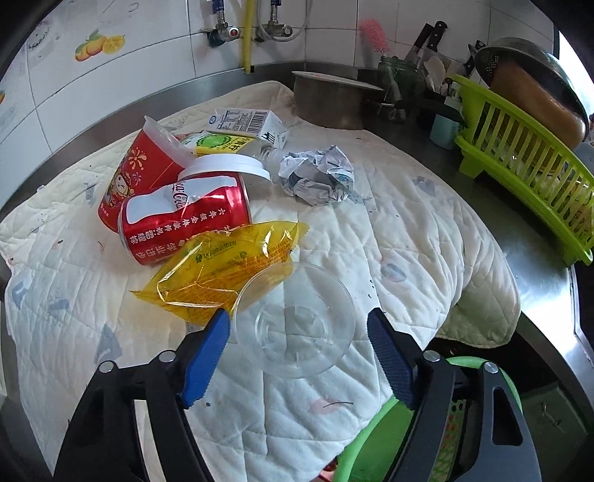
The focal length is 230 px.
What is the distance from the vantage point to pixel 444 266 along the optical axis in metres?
0.18

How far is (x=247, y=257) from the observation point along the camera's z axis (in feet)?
0.43

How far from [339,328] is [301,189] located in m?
0.14

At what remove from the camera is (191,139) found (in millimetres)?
261

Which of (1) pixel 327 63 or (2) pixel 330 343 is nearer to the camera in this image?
(2) pixel 330 343

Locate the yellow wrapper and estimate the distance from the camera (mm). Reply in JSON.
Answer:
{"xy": [227, 271], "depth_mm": 133}

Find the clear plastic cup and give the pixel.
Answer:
[295, 319]

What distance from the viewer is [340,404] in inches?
4.86

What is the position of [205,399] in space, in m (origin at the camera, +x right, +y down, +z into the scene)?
(-0.061, 0.100, 0.122)

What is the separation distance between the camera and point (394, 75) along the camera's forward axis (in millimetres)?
378

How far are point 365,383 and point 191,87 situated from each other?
20.46 inches

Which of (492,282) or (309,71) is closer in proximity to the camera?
(492,282)

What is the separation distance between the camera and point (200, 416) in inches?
4.49

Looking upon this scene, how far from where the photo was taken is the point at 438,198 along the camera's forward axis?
0.834 ft

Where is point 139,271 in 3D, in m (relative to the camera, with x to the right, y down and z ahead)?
(-0.153, 0.018, 0.185)

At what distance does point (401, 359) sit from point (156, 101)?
488mm

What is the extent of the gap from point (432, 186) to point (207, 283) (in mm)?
303

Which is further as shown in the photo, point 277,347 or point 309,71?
point 309,71

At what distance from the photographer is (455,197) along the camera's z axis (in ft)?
0.84
